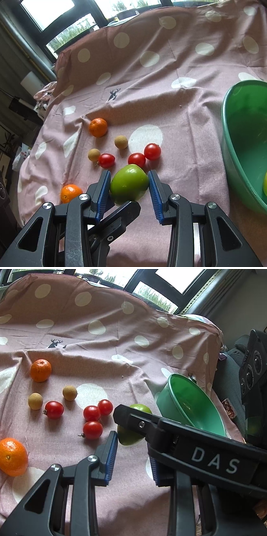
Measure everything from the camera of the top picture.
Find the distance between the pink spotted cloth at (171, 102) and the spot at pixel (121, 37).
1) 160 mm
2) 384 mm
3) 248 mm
2
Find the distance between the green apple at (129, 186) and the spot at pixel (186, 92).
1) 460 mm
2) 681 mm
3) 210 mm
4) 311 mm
3
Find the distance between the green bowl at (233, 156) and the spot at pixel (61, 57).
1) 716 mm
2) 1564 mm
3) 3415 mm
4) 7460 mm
1
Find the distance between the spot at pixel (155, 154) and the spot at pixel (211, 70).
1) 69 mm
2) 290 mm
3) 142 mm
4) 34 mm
2
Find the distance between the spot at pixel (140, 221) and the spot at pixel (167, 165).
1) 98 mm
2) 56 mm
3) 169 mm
1
